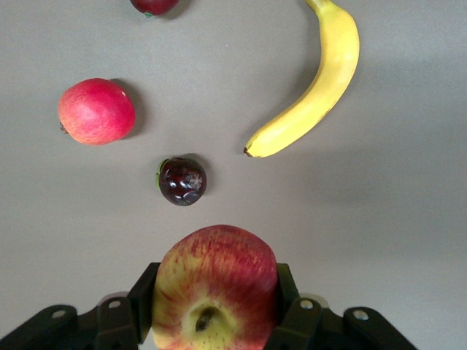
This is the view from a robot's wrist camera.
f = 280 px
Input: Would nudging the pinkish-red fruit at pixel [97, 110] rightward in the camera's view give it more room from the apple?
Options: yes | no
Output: no
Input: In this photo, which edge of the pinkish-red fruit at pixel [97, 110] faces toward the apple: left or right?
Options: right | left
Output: right
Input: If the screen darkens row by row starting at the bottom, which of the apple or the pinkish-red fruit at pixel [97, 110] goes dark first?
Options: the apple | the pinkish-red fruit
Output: the apple
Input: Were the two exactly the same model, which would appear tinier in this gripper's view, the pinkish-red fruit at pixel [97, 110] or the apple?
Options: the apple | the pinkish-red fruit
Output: the pinkish-red fruit
